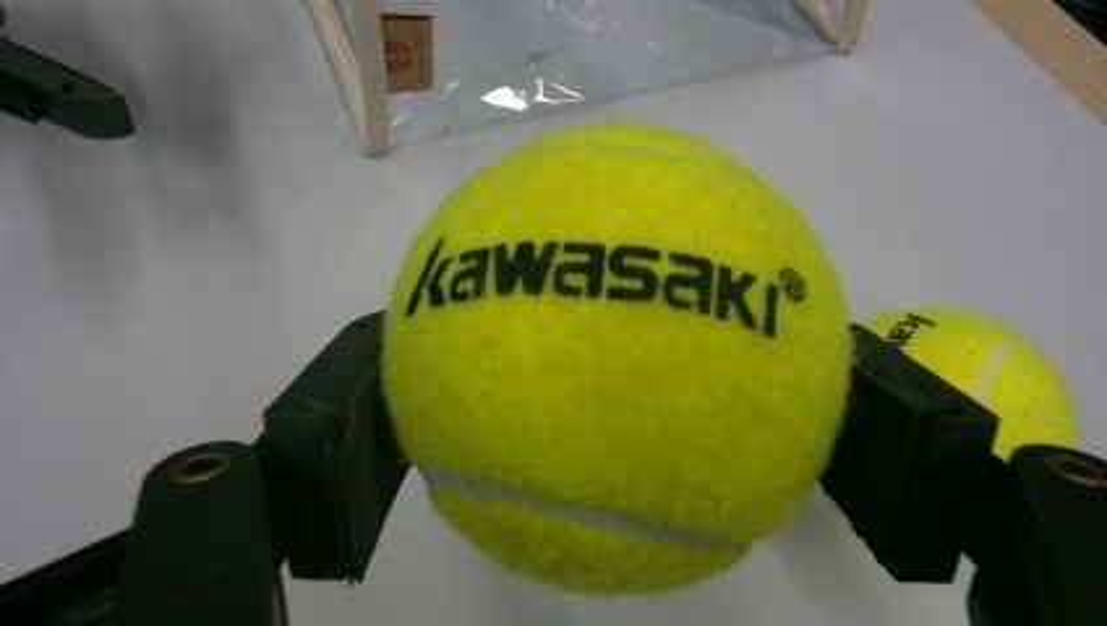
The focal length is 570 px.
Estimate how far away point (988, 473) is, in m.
0.07
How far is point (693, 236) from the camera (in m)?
0.06
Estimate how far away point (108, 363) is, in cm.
18.5
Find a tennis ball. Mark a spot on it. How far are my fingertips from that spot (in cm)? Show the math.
Where the fingertips would meet: pixel (597, 345), depth: about 11.2 cm
Tennis ball: pixel (617, 358), depth: about 5.8 cm
Forward = object depth - fingertip depth = 5.8 - 11.2 = -5.4 cm
Right of the fingertips: about -0.2 cm
Down from the fingertips: about -0.2 cm
Distance = sqrt(forward^2 + right^2 + down^2) = sqrt((-5.4)^2 + (-0.2)^2 + (-0.2)^2) = 5.4 cm
